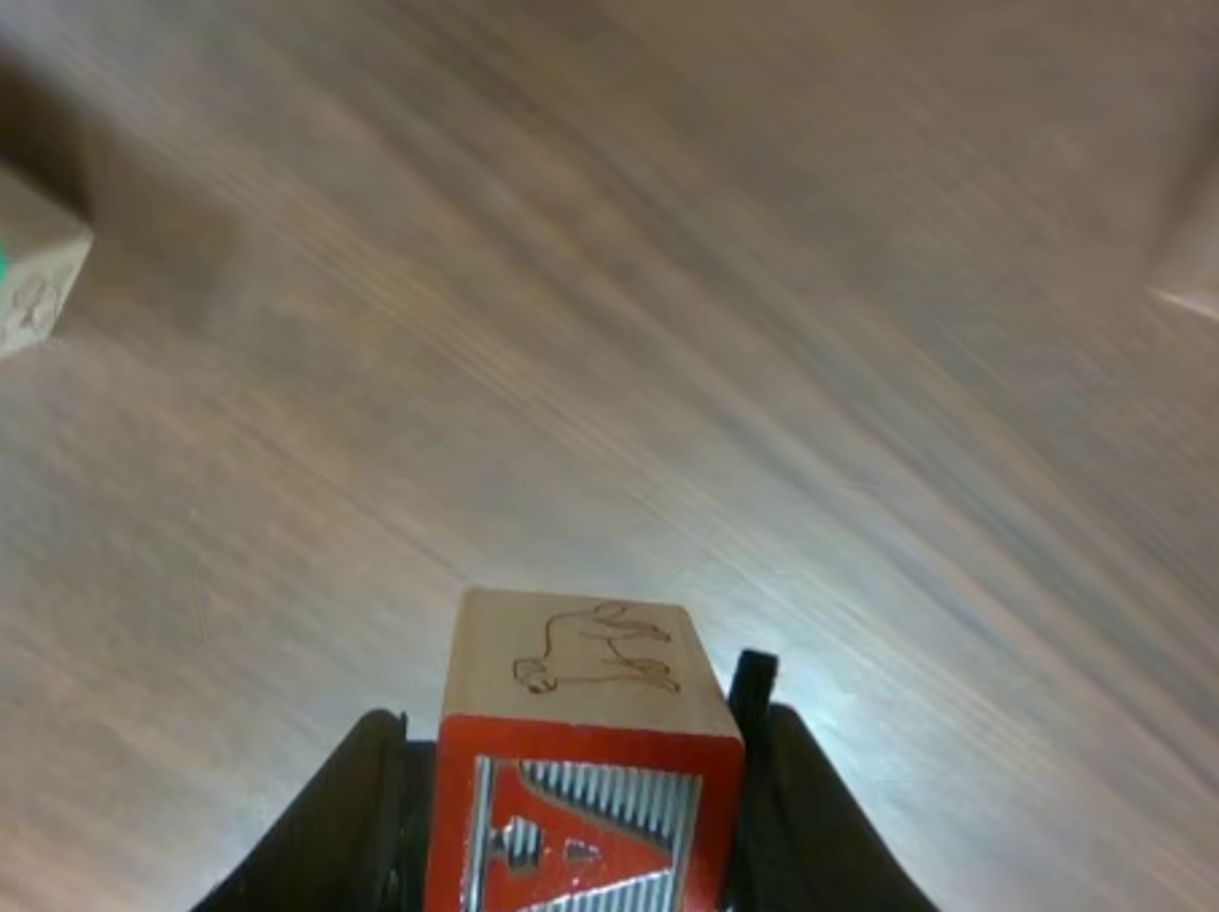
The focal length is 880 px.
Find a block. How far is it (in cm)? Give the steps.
Location: (593, 751)
Edge pixels: (437, 757), (737, 782)
Apparent span = √((737 - 437)² + (782 - 757)²) = 301 px
Actual span ≈ 2.6 cm
Depth = focal length · actual span / apparent span = 880 · 2.6 / 301 = 7.6 cm
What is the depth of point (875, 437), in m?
0.186
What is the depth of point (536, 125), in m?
0.168
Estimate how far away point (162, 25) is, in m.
0.166
